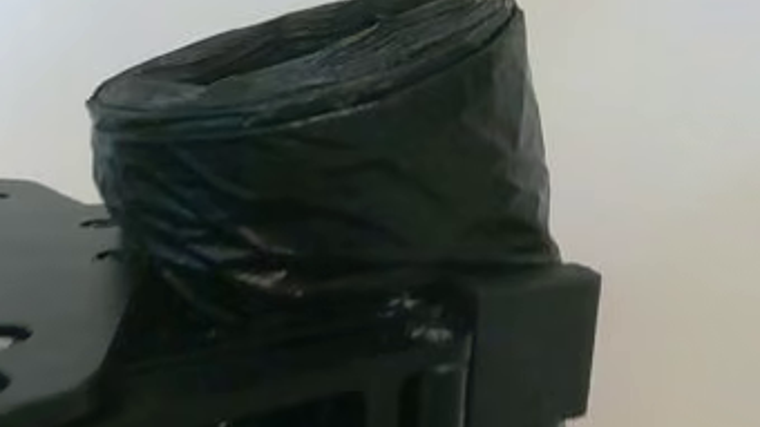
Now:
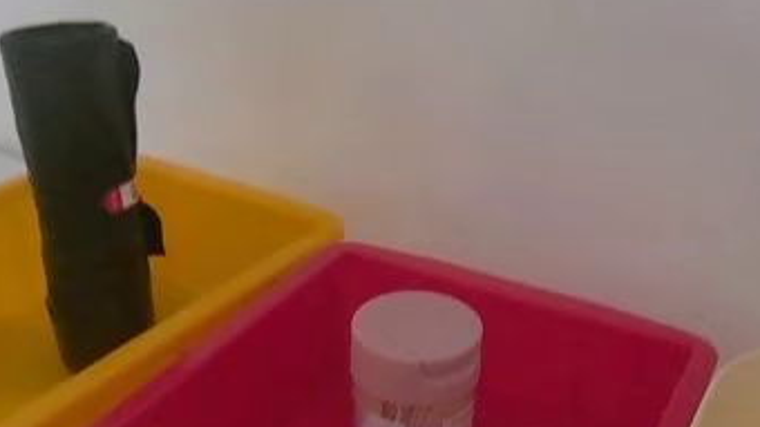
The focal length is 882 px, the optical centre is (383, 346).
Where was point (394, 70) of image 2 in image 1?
hidden
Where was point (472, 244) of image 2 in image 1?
out of view
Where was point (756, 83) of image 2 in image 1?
hidden
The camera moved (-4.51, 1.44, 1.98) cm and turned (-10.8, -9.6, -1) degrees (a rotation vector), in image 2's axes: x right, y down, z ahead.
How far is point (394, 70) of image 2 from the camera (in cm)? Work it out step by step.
Match in image 1: hidden, so can't triangulate
Depth by eye ~ 46.0 cm
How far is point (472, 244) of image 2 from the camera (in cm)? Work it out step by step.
Match in image 1: out of view, so can't triangulate
Depth by eye ~ 48.3 cm
